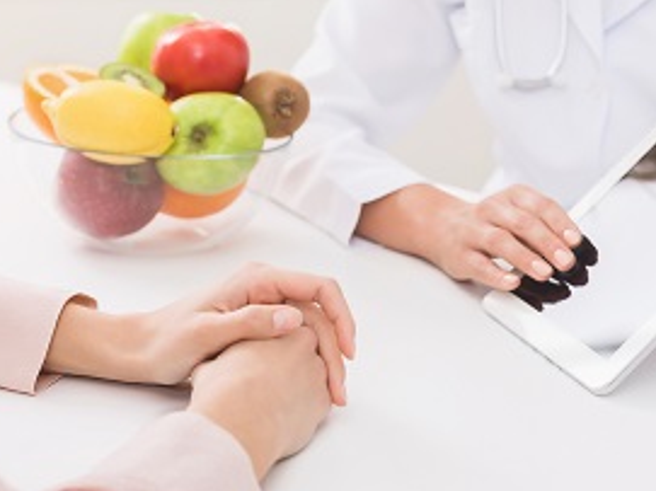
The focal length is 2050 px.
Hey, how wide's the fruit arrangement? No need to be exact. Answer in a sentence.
The real width of the fruit arrangement is roughly 0.2 m.
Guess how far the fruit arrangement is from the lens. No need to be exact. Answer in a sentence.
The distance from the camera to the fruit arrangement is 1.4 m.
